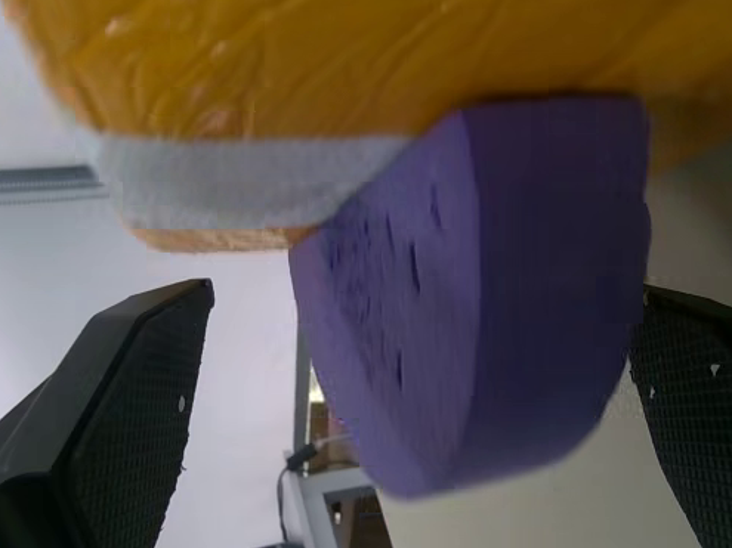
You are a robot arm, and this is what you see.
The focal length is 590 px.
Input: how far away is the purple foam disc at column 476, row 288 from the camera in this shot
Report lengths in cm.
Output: 6.0cm
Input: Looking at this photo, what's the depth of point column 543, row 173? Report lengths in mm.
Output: 58mm
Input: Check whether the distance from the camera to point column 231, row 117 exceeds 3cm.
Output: yes
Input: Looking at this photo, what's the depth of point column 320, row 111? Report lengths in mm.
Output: 61mm
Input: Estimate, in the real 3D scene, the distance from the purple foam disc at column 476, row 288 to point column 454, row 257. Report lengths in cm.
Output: 0.4cm
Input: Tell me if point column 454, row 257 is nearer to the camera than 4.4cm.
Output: no
